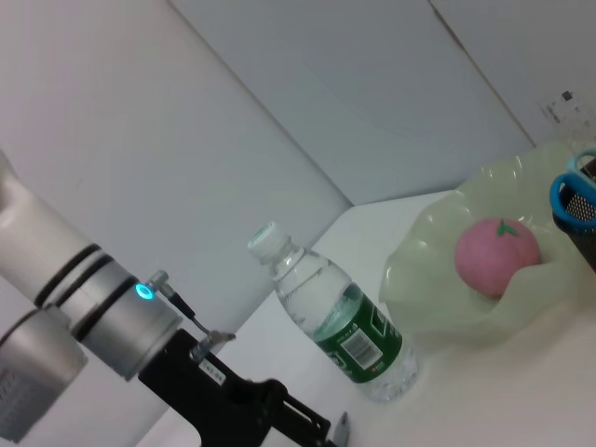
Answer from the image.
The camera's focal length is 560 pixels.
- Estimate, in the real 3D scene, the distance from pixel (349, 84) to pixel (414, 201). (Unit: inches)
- Roughly 7.4 inches.
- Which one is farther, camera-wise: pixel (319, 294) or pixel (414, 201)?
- The more distant is pixel (414, 201).
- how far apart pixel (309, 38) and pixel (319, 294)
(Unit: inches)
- Best guess: 15.2 inches.
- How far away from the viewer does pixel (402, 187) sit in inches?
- It's 32.0 inches away.
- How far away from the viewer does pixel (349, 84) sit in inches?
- Maybe 28.2 inches.
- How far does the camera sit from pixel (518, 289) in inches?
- The depth is 15.1 inches.
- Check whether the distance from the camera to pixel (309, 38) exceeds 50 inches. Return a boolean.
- False
